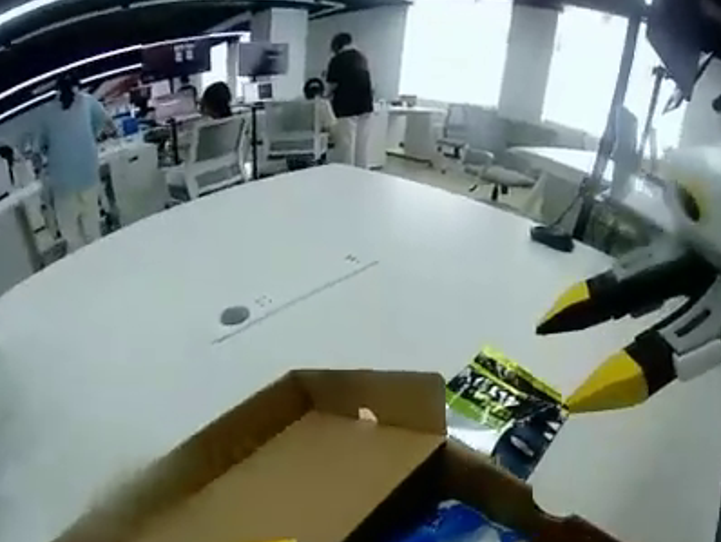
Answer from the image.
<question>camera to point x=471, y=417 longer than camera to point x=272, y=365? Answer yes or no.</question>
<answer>No.</answer>
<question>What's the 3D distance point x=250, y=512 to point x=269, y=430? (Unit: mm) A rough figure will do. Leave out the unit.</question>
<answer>94</answer>
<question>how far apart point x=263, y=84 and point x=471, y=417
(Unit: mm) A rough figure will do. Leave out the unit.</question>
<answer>3740</answer>
